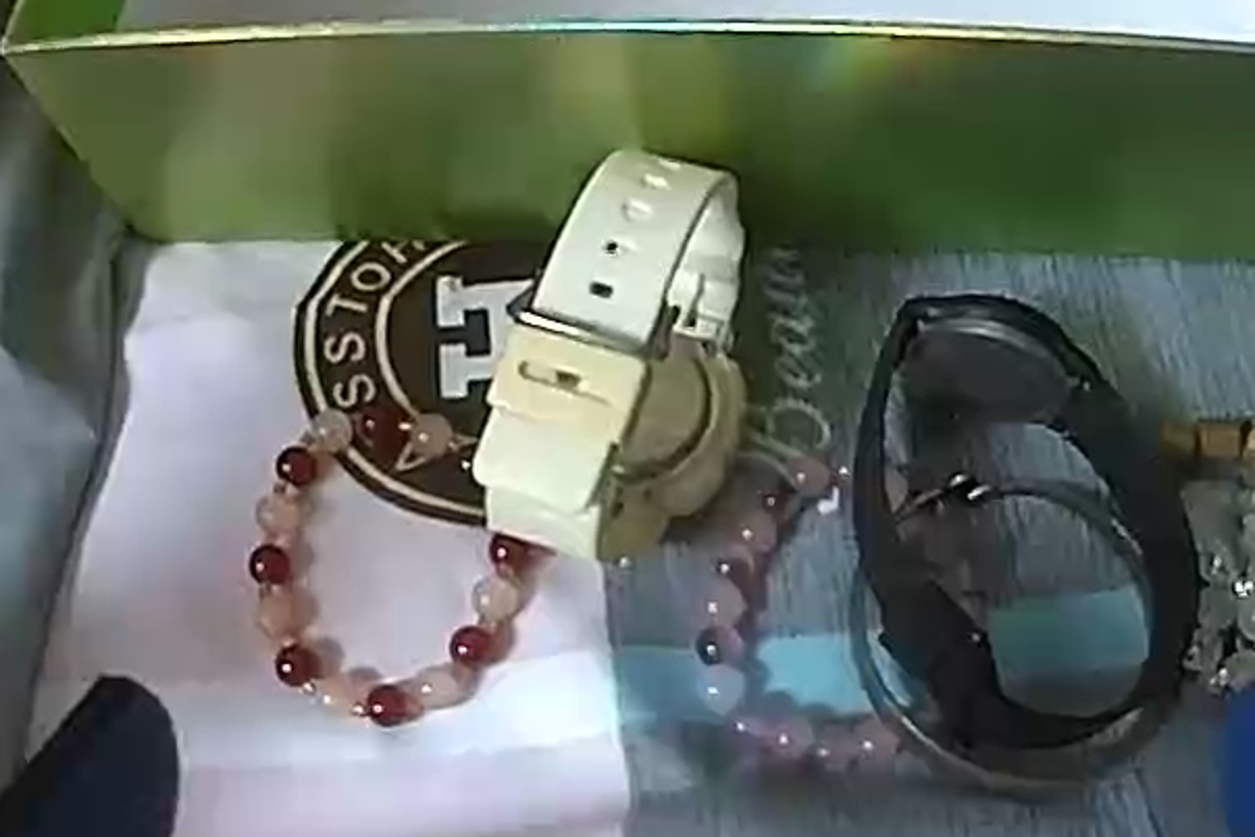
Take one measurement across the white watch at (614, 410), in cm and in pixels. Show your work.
Real size: about 6.4 cm
Edges: (583, 555), (668, 160)
Size in pixels = sqrt((668 - 583)^2 + (555 - 160)^2) = 404 px
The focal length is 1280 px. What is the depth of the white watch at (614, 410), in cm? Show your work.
Distance = focal length * real size / size in pixels = 1280 * 6.4 / 404 = 20.3 cm
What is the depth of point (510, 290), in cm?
25.8
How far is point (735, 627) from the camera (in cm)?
22.5
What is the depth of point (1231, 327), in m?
0.252
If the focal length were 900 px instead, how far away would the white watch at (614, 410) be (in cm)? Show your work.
Distance = focal length * real size / size in pixels = 900 * 6.4 / 404 = 14.3 cm
